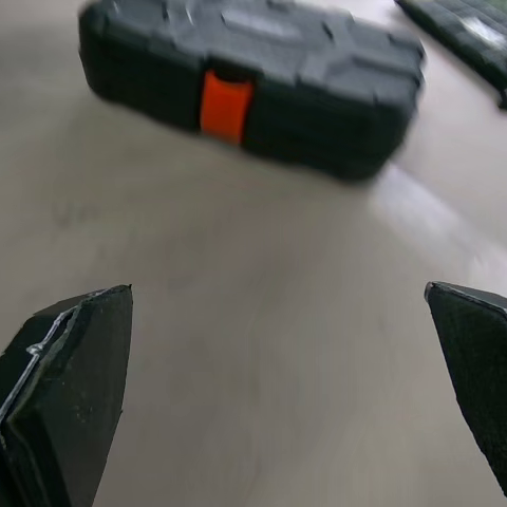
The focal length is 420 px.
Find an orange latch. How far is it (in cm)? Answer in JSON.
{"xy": [227, 99], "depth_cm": 25.0}
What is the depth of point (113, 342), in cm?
8.7
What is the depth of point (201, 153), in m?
0.272
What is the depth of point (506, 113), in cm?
36.4
